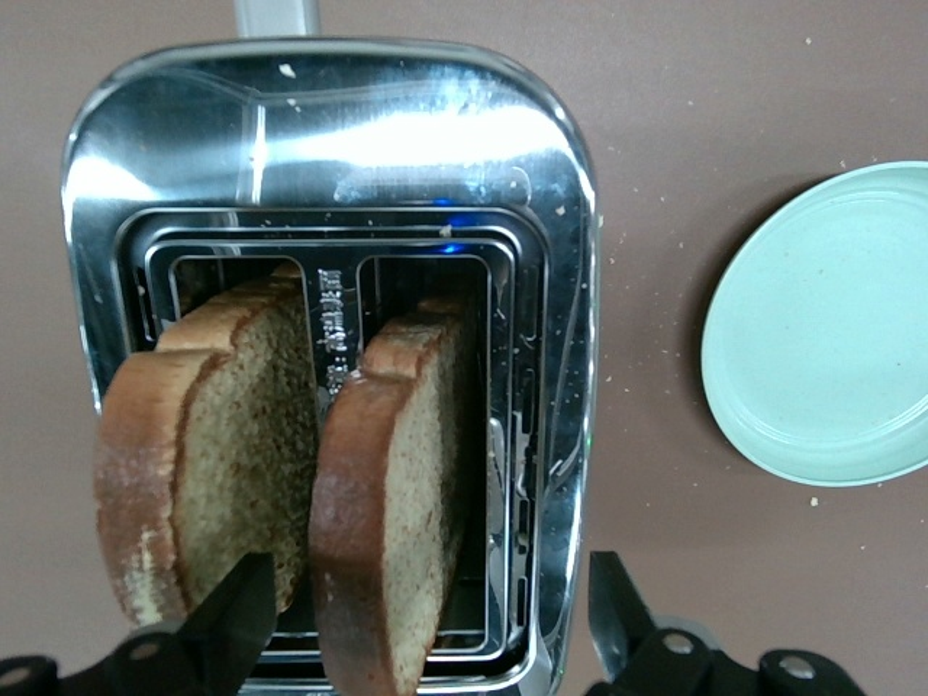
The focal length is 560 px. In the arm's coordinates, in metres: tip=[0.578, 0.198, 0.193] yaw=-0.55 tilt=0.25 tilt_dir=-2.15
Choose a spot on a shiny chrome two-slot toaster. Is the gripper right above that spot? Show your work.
Shiny chrome two-slot toaster: at (550, 219)
Where the gripper would land: (433, 566)
Offset right in the picture ≈ 0.034 m
Offset up in the picture ≈ 0.097 m
Picture right, in the arm's axes = (cos(yaw), sin(yaw)) = (cos(-0.55), sin(-0.55)) = (0.853, -0.523)
Picture up, in the arm's axes = (-sin(yaw), cos(yaw)) = (0.523, 0.853)
Move = offset right * picture right + offset up * picture up = 0.034 * (0.853, -0.523) + 0.097 * (0.523, 0.853) = (0.080, 0.065) m
New position = tip + move = (0.578, 0.198) + (0.080, 0.065) = (0.658, 0.263) m
Length of the move = sqrt(0.080^2 + 0.065^2) = 0.103 m
Lined up (within 0.02 m)? 0.103 >= 0.02, so no
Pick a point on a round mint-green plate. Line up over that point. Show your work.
Round mint-green plate: at (827, 328)
Where the gripper would land: (433, 566)
Offset right in the picture ≈ 0.232 m
Offset up in the picture ≈ 0.011 m
Picture right, in the arm's axes = (cos(yaw), sin(yaw)) = (cos(-0.55), sin(-0.55)) = (0.853, -0.523)
Picture up, in the arm's axes = (-sin(yaw), cos(yaw)) = (0.523, 0.853)
Move = offset right * picture right + offset up * picture up = 0.232 * (0.853, -0.523) + 0.011 * (0.523, 0.853) = (0.204, -0.112) m
New position = tip + move = (0.578, 0.198) + (0.204, -0.112) = (0.782, 0.086) m
Length of the move = sqrt(0.204^2 + (-0.112)^2) = 0.233 m
Lined up to begin with (within 0.02 m)? 0.233 >= 0.02, so no
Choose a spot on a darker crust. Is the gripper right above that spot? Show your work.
Darker crust: at (142, 450)
Where the gripper would land: (433, 566)
Offset right in the picture ≈ -0.062 m
Offset up in the picture ≈ 0.053 m
Picture right, in the arm's axes = (cos(yaw), sin(yaw)) = (cos(-0.55), sin(-0.55)) = (0.853, -0.523)
Picture up, in the arm's axes = (-sin(yaw), cos(yaw)) = (0.523, 0.853)
Move = offset right * picture right + offset up * picture up = -0.062 * (0.853, -0.523) + 0.053 * (0.523, 0.853) = (-0.025, 0.078) m
New position = tip + move = (0.578, 0.198) + (-0.025, 0.078) = (0.553, 0.276) m
Length of the move = sqrt((-0.025)^2 + 0.078^2) = 0.082 m
Lined up (within 0.02 m)? 0.082 >= 0.02, so no
